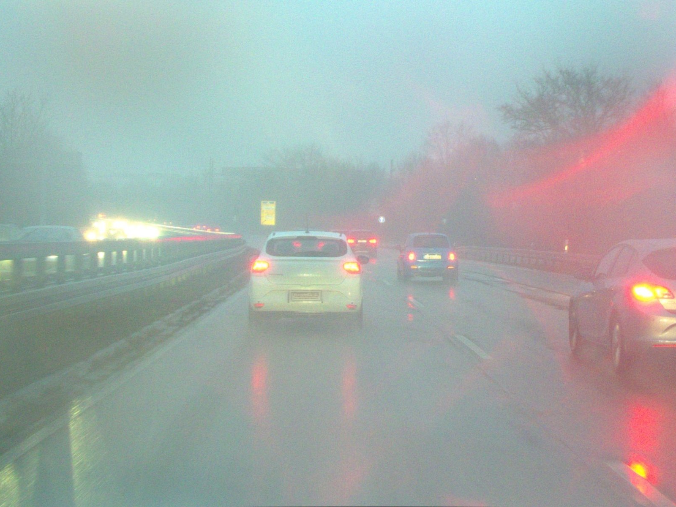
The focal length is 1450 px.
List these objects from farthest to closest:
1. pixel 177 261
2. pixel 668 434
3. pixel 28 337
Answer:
pixel 177 261 > pixel 28 337 > pixel 668 434

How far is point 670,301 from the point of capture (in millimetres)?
14266

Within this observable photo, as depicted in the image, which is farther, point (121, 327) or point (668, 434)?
point (121, 327)

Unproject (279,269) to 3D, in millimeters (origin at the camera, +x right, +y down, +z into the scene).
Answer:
(-834, 232, 20590)

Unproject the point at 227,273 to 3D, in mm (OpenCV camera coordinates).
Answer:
(-1560, 275, 20433)

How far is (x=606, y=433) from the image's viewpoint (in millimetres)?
14072

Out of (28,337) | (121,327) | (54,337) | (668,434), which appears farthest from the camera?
(121,327)

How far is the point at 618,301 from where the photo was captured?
1436 centimetres

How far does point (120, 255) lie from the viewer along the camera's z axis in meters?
23.6

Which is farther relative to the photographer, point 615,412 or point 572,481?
point 615,412

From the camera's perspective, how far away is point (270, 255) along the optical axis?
20.6 m

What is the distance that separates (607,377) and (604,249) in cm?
127

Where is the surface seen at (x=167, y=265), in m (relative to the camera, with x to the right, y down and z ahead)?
(-3.55, 0.26, 30.33)

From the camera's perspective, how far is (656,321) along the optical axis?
46.8 ft

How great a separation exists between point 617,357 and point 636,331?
321 mm

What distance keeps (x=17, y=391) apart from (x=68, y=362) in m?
2.25

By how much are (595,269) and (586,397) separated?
4.13 ft

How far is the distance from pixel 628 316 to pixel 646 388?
0.73 m

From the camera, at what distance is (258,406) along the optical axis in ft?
67.4

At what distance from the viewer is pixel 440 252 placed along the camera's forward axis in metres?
41.8

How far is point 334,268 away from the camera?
20.6 meters

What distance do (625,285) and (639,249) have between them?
39cm

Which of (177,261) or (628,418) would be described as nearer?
(628,418)
